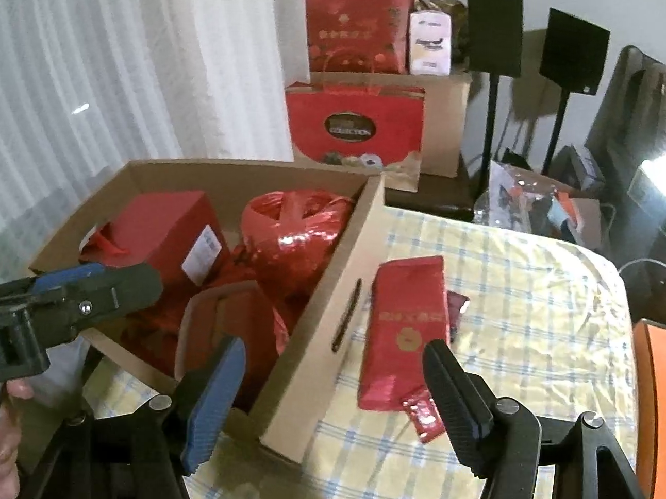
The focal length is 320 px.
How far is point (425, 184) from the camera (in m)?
0.76
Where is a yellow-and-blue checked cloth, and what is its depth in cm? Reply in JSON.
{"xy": [522, 286], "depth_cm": 31.5}
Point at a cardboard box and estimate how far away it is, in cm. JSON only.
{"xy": [327, 307], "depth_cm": 18.9}
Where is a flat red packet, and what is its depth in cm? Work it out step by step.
Pixel: (406, 327)
Endpoints: (367, 328), (449, 339)
Size in the image = sqrt((449 - 367)**2 + (339 - 328)**2) = 83 px
Actual size ~ 7.7 cm
Distance from the camera = focal length * actual size / size in the image = 320 * 7.7 / 83 = 29.7 cm
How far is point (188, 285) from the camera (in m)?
0.30
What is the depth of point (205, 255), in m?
0.32
